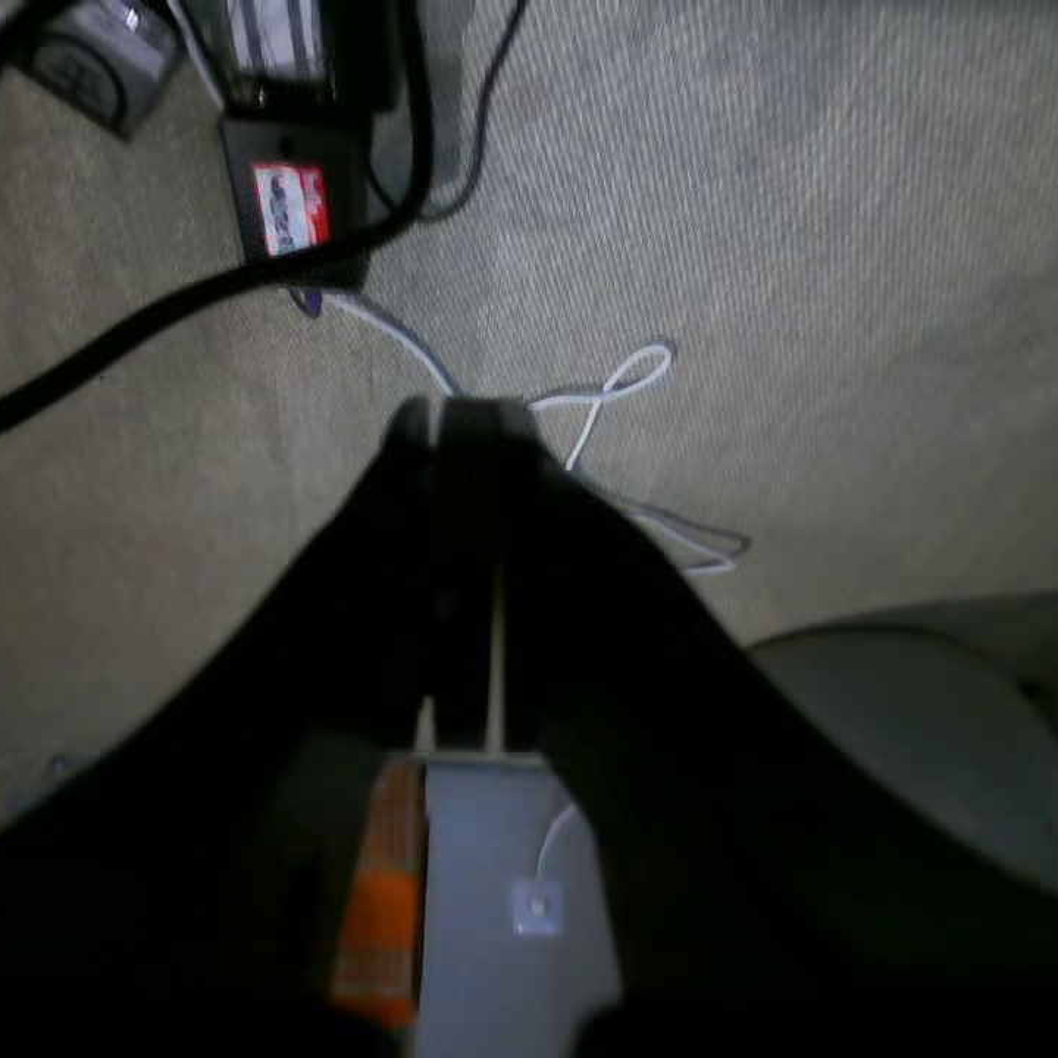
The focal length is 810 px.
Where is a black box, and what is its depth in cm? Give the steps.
Location: (294, 197)
Edge pixels: (231, 188), (366, 188)
Size in the image = 366 − 231 = 135 px
Real size ≈ 9.7 cm
Depth = focal length × real size ÷ size in the image = 810 × 9.7 ÷ 135 = 58.2 cm
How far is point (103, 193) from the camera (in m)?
0.647
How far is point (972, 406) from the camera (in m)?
0.799
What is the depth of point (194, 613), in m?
1.057
